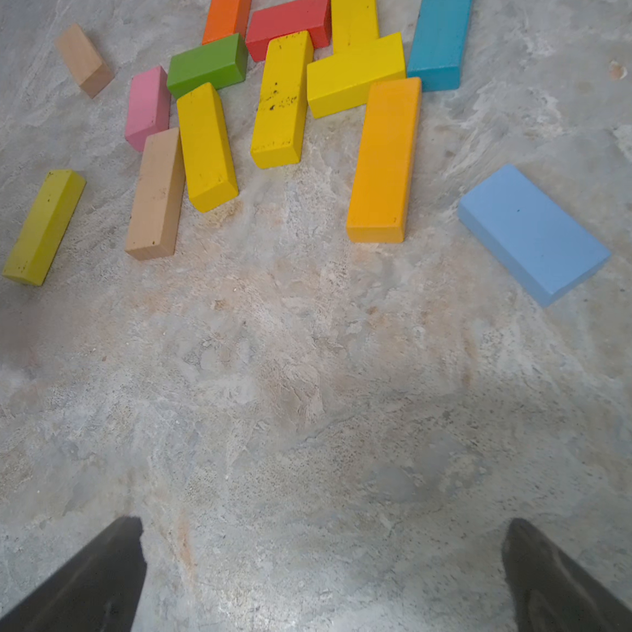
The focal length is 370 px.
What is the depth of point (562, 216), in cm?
16.1
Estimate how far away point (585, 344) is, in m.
0.158
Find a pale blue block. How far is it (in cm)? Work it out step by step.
Location: (535, 234)
Opposite edges: (482, 182), (578, 281)
Span in the image = √((578 − 482)² + (281 − 182)²) = 138 px
Actual span ≈ 6.0 cm
Depth = focal length × actual span ÷ span in the image = 370 × 6.0 ÷ 138 = 16.1 cm
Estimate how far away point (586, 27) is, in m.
0.202
